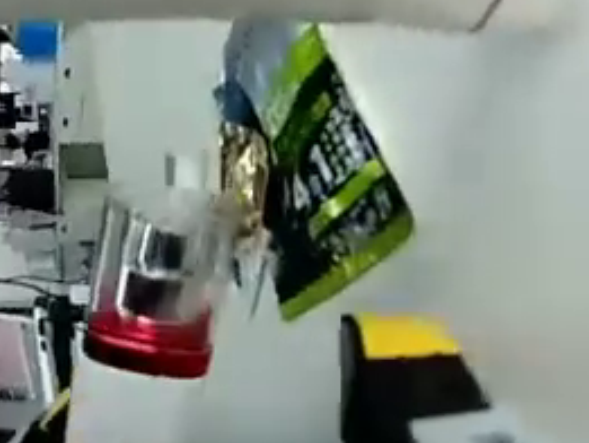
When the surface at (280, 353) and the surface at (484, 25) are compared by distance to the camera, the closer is the surface at (484, 25).
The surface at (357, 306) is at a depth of nineteen centimetres.
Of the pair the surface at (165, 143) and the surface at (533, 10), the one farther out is the surface at (165, 143).
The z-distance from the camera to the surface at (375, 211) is seventeen centimetres.
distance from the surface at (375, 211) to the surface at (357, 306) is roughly four centimetres
